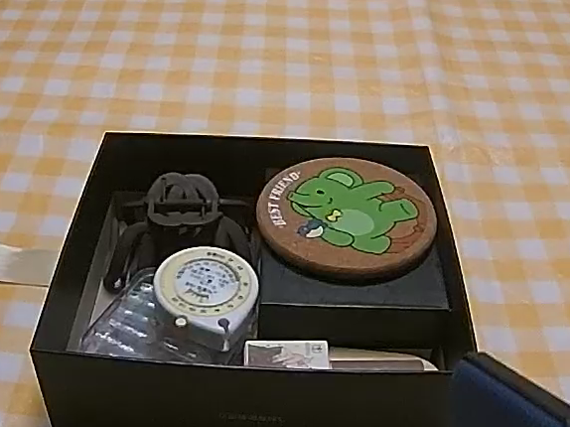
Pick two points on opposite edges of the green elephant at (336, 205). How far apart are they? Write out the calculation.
True size ≈ 6.2 cm
Edge pixels: (291, 193), (399, 223)
Size in pixels = √((399 − 291)² + (223 − 193)²) = 112 px
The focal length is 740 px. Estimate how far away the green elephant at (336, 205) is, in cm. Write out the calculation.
Distance from the camera = focal length × true size / size in pixels = 740 × 6.2 / 112 = 41.0 cm
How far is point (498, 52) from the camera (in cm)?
63.0
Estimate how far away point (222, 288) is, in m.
0.362
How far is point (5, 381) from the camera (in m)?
0.376
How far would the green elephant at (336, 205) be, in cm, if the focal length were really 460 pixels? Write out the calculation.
Distance from the camera = focal length × true size / size in pixels = 460 × 6.2 / 112 = 25.5 cm
